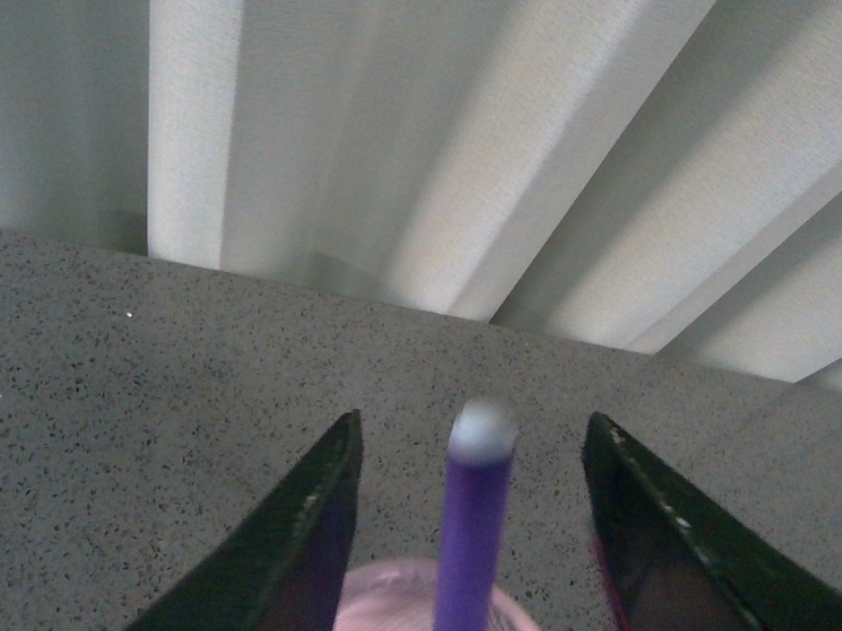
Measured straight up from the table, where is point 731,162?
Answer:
About 6.4 inches
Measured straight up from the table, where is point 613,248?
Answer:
About 2.9 inches
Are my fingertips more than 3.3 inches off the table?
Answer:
Yes
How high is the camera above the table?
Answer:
About 9.3 inches
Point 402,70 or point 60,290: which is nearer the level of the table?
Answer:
Point 60,290
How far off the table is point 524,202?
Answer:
About 4.2 inches
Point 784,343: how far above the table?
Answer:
About 1.7 inches
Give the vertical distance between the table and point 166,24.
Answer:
About 5.4 inches
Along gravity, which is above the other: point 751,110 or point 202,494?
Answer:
Point 751,110
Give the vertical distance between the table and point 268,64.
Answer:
About 5.3 inches
